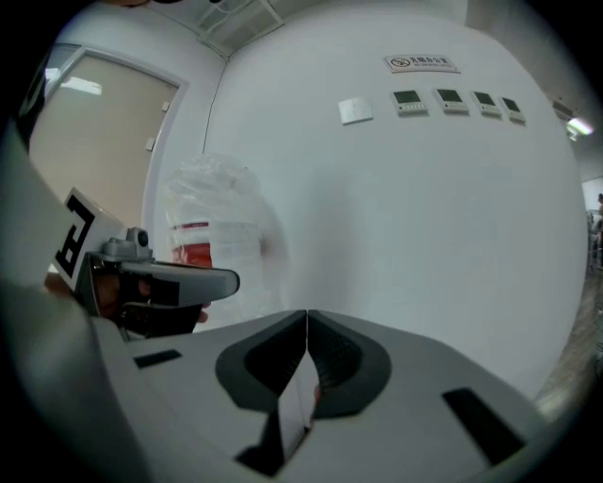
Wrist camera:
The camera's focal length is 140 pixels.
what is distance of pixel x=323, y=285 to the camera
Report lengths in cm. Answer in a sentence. Pixel x=323, y=285 sits about 37.3 centimeters away.
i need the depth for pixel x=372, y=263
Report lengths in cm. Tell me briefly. Depth: 31.5 centimeters.
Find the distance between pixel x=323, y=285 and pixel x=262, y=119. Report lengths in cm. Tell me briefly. About 66.1 centimeters apart.
